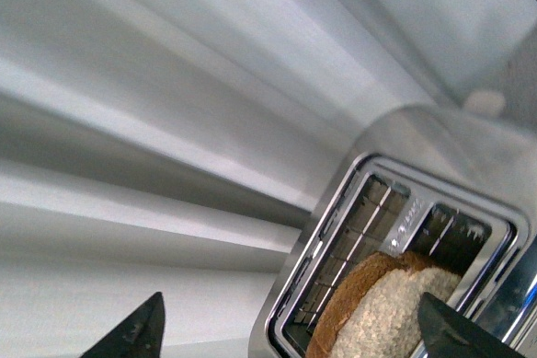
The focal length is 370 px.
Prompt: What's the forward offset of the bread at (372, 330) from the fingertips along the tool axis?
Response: 2.8 inches

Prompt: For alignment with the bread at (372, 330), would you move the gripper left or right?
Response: right

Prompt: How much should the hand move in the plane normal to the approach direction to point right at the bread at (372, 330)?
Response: right 2.3 inches, down 3.5 inches

